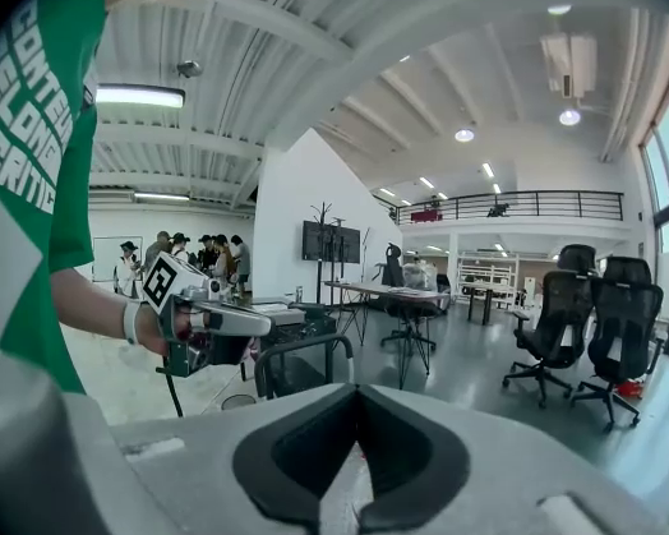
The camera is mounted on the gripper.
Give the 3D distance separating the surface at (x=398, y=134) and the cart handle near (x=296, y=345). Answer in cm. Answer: 768
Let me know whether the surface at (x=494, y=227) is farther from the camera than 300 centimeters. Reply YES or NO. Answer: YES
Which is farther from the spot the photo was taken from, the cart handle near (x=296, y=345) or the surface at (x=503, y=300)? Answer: surface at (x=503, y=300)
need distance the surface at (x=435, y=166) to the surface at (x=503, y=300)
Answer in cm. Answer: 494
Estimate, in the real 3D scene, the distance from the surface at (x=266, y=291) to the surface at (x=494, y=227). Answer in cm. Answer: 616
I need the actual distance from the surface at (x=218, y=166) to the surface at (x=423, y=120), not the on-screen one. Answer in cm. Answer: 610
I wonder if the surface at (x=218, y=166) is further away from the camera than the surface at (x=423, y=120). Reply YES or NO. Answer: NO
